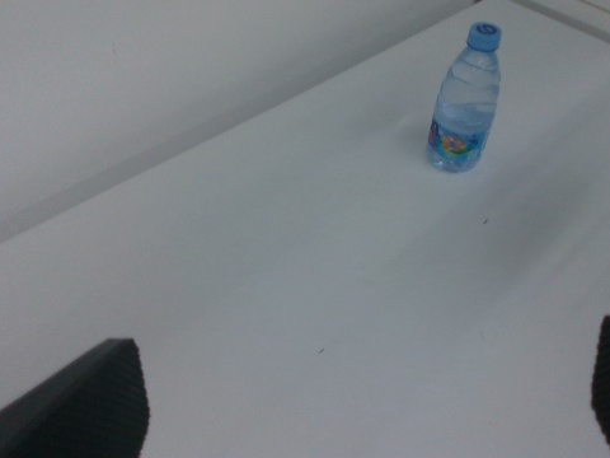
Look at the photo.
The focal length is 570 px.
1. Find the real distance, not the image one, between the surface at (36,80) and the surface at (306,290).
Around 0.334m
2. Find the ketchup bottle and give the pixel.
I don't see a ketchup bottle.
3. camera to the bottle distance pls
Around 0.582m
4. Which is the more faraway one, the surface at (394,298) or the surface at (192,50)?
The surface at (192,50)
